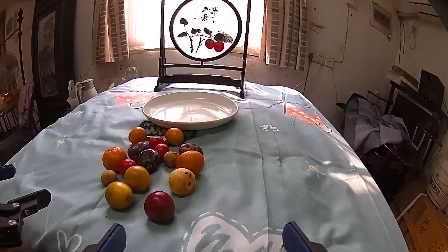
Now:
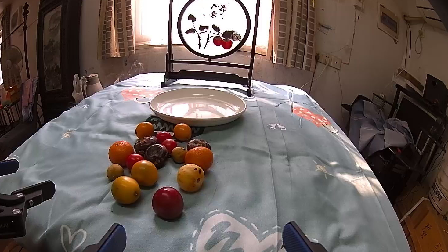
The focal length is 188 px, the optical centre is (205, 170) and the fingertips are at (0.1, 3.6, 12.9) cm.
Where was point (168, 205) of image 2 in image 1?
[160, 209]
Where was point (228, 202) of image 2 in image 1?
[218, 204]
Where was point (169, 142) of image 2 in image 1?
[161, 147]
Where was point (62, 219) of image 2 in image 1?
[58, 225]
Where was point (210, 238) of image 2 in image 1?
[200, 240]
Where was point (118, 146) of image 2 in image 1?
[111, 152]
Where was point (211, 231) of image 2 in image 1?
[201, 234]
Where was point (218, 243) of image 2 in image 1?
[208, 245]
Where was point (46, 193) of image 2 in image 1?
[42, 202]
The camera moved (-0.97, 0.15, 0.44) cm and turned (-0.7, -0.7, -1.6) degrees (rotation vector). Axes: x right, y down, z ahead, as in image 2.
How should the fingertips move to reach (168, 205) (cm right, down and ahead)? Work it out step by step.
Match in image 1: (160, 209)
Lens distortion: small
With the camera's turn undone = (160, 209) rotated by (0.7, 0.7, 1.6) degrees = (161, 205)
Disparity in x = 161 − 168 = -7 px, too small to triangulate
Estimated depth ≈ 21.3 cm
Right of the camera = (x − centre x) × depth ÷ focal length = (168 − 205) × 21.3 ÷ 188 = -4.2 cm
Down from the camera = (y − centre y) × depth ÷ focal length = (205 − 170) × 21.3 ÷ 188 = 4.0 cm
Offset = (right, down, depth) − fingertips = (-4.2, 4.0, 21.3) − (0.1, 3.6, 12.9) = (-4.3, 0.4, 8.4) cm
Between the fingers? no
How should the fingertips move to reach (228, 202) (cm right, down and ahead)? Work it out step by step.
Match in image 1: (218, 204)
Lens distortion: small
With the camera's turn undone = (218, 204) rotated by (0.7, 0.7, 1.6) degrees = (219, 202)
Disparity in x = 219 − 228 = -9 px, too small to triangulate
Estimated depth ≈ 24.1 cm
Right of the camera = (x − centre x) × depth ÷ focal length = (228 − 205) × 24.1 ÷ 188 = 2.9 cm
Down from the camera = (y − centre y) × depth ÷ focal length = (202 − 170) × 24.1 ÷ 188 = 4.1 cm
Offset = (right, down, depth) − fingertips = (2.9, 4.1, 24.1) − (0.1, 3.6, 12.9) = (2.8, 0.5, 11.2) cm
Between the fingers? no
